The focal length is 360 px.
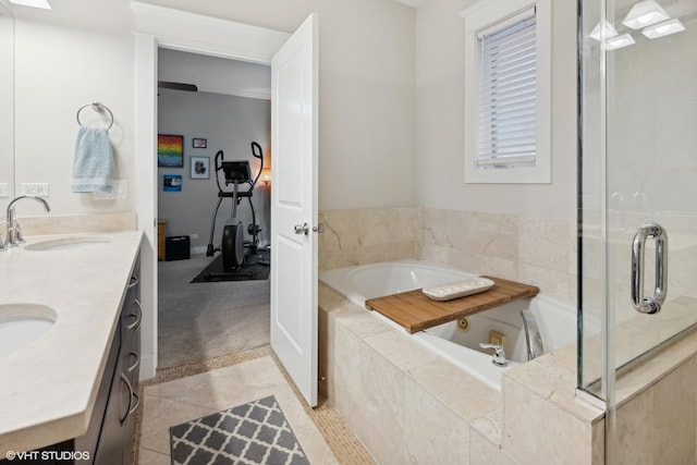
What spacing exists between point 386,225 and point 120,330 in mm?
2139

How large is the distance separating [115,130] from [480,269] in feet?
8.04

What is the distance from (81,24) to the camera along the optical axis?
200 centimetres

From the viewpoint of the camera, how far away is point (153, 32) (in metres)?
2.14

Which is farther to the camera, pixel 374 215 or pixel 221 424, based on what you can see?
pixel 374 215

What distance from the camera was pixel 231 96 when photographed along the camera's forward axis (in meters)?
6.41

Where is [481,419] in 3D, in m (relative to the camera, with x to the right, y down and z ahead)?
(0.40, 0.56, 1.07)

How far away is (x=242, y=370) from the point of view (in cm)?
230

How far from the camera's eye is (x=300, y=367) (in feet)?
6.63

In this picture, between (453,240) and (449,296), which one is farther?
(453,240)

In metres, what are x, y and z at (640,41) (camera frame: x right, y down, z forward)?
(0.93, -0.61, 1.15)

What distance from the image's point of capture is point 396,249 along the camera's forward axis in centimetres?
295

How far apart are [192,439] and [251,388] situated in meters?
0.46

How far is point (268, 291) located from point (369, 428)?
2614mm

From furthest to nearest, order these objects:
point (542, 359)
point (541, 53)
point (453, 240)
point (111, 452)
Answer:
point (453, 240)
point (541, 53)
point (542, 359)
point (111, 452)

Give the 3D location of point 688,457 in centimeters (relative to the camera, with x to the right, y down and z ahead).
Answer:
(116, 77, 123)

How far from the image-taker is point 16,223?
171 centimetres

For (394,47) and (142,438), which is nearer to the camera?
(142,438)

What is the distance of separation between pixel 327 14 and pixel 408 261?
1937mm

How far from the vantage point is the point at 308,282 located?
6.16 feet

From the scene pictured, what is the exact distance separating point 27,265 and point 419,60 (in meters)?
2.85

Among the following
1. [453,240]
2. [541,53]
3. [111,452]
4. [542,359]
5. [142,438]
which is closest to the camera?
[111,452]

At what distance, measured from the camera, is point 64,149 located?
2.01 meters
